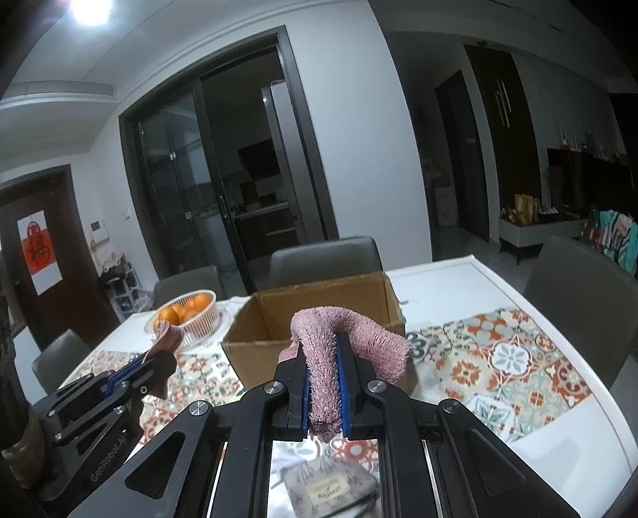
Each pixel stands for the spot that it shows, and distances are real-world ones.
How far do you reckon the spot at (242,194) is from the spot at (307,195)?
247.1 centimetres.
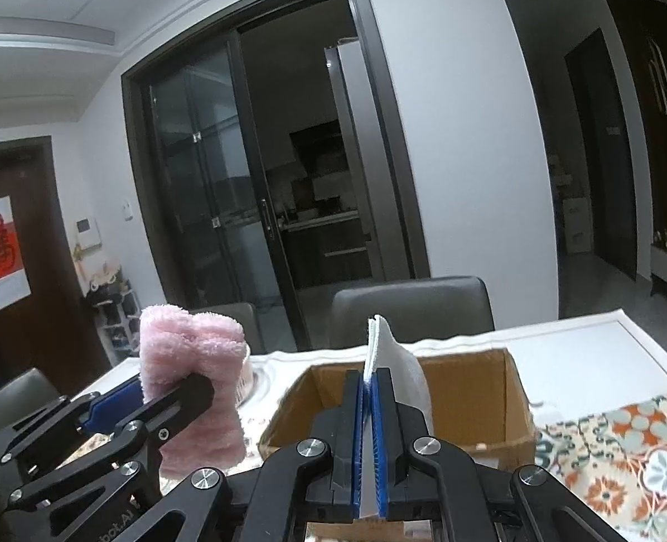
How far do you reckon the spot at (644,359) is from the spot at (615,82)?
255.7 centimetres.
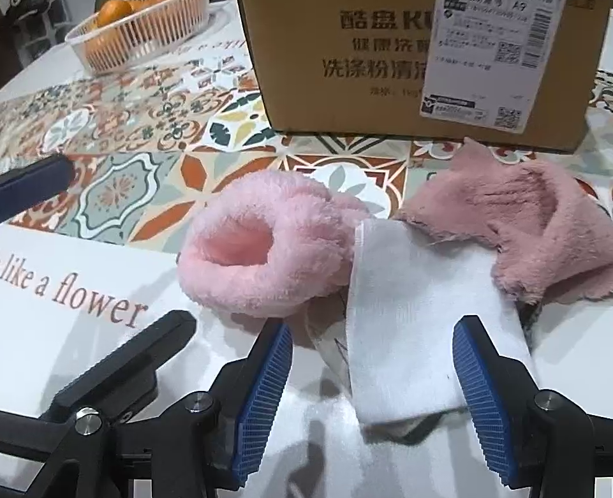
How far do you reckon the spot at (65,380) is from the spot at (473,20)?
31.2 centimetres.
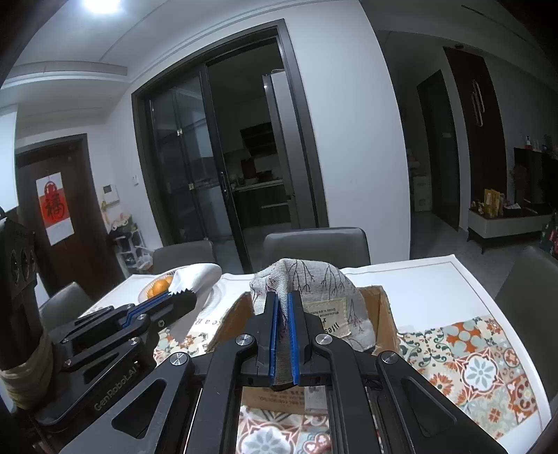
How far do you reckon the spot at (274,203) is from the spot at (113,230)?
240.1 centimetres.
